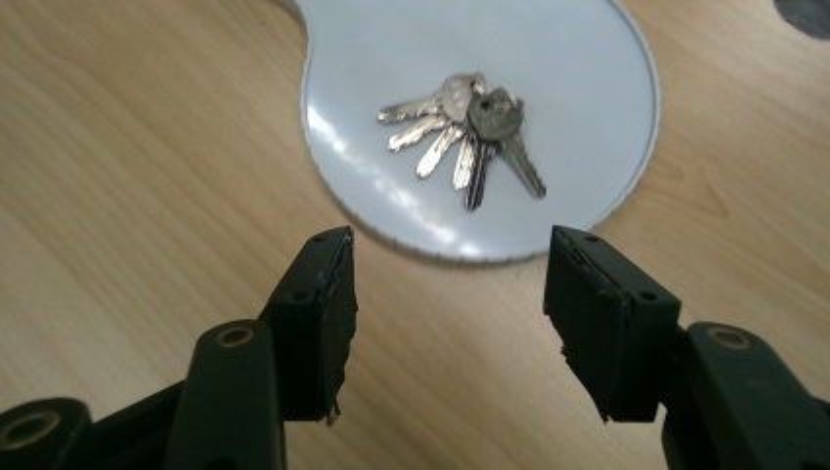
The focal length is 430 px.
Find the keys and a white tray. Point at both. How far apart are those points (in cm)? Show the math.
Keys: at (466, 132), depth ≈ 20.0 cm
White tray: at (576, 67), depth ≈ 20.6 cm
Offset across the image ≈ 6.4 cm
Depth offset = 20.6 − 20.0 = 0.6 cm
Straight-line distance = √(offset across the image² + depth offset²) = √(6.4² + 0.6²) = 6.4 cm
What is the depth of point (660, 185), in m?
0.200
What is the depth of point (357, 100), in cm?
20.7
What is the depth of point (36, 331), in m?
0.196
